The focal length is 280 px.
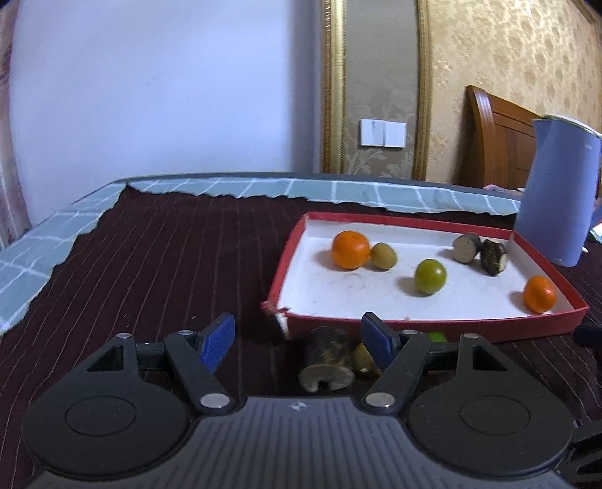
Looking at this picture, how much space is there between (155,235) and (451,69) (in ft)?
3.792

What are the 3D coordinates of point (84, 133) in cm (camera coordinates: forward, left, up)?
(74.8, 78.8, 42.9)

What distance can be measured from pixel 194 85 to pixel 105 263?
73.8cm

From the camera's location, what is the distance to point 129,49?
0.655 m

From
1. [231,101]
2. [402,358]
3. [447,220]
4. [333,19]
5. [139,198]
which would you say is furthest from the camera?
[231,101]

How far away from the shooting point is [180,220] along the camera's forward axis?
0.417 meters

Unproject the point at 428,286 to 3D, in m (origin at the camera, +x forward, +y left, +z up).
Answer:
(0.248, -0.124, -0.034)

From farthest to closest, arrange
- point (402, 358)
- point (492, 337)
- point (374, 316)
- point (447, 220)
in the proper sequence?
point (447, 220)
point (492, 337)
point (374, 316)
point (402, 358)

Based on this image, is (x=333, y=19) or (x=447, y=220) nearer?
(x=447, y=220)

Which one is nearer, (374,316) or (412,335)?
(412,335)

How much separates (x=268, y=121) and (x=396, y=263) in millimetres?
746

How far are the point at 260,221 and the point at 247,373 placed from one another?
0.837ft

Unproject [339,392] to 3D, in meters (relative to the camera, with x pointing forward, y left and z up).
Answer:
(0.170, -0.027, -0.095)

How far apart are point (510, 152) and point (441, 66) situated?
0.471m

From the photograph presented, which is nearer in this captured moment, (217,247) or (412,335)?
(412,335)

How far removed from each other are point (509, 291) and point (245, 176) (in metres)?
0.593

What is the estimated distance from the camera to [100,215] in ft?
1.491

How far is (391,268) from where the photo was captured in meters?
0.295

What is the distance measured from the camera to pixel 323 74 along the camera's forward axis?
2.413ft

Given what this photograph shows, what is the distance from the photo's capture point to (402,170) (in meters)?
0.937

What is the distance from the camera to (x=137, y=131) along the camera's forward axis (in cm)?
80.2

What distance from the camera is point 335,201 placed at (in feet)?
1.670

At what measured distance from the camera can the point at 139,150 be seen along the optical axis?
2.735ft
